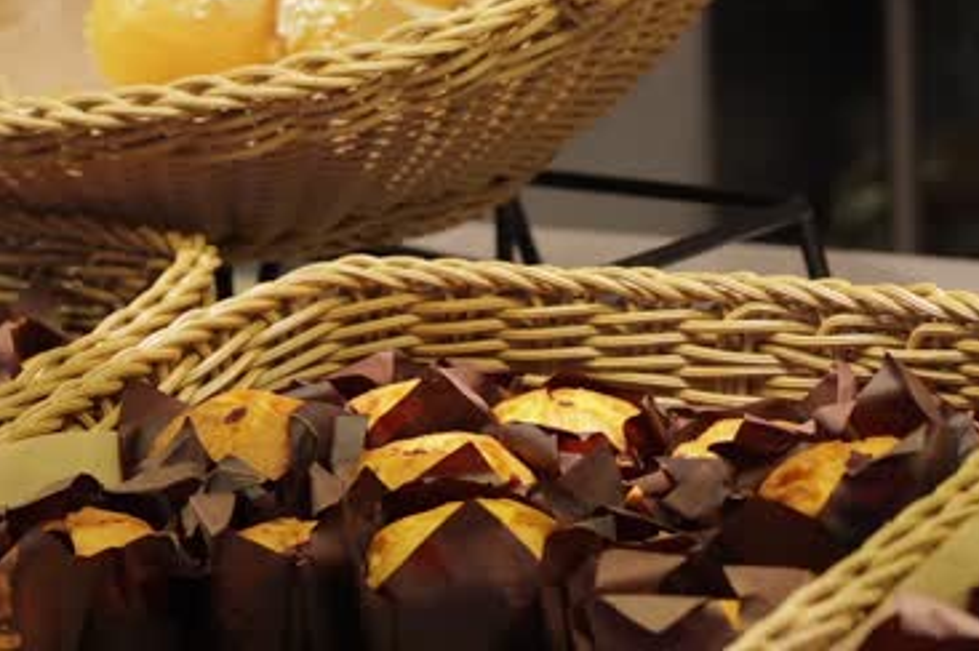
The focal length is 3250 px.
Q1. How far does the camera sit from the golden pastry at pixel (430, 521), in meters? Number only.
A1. 1.122

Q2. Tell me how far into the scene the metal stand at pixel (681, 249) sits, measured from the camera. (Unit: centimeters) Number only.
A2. 159.2

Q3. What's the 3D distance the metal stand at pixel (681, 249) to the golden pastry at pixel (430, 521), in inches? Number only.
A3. 19.4

